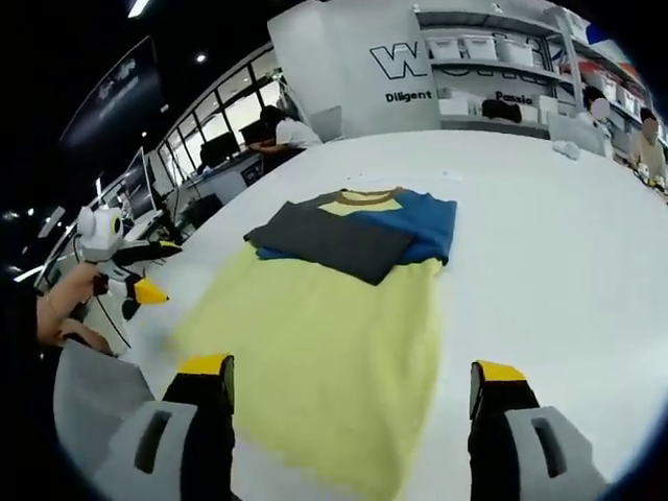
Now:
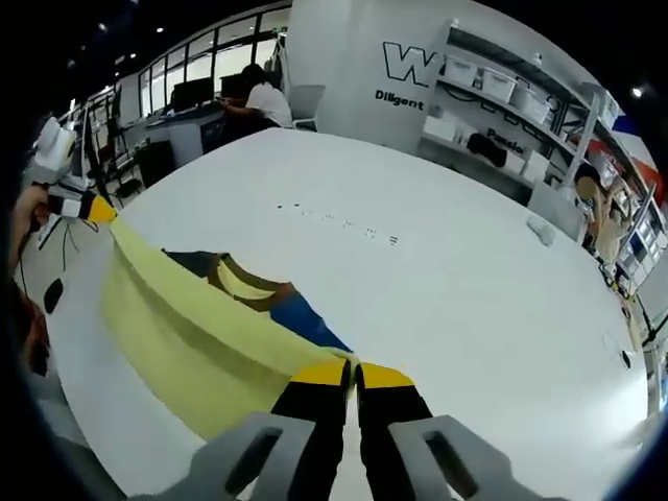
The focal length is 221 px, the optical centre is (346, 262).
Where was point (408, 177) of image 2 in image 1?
[441, 142]
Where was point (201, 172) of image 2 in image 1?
[268, 185]
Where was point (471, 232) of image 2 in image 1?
[505, 160]
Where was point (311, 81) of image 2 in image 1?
[325, 106]
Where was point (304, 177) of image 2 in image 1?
[359, 162]
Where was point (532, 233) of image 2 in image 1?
[560, 154]
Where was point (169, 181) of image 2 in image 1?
[240, 199]
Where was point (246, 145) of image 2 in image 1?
[298, 161]
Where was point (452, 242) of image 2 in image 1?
[492, 167]
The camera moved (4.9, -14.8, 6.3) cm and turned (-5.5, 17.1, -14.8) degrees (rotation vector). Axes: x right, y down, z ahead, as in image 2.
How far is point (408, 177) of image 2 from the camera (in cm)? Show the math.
Same point in image 1: (441, 142)
Lens distortion: too large to triangulate
Depth ≈ 60.5 cm
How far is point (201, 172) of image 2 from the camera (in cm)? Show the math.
Same point in image 1: (268, 185)
Lens distortion: too large to triangulate
Depth ≈ 49.7 cm
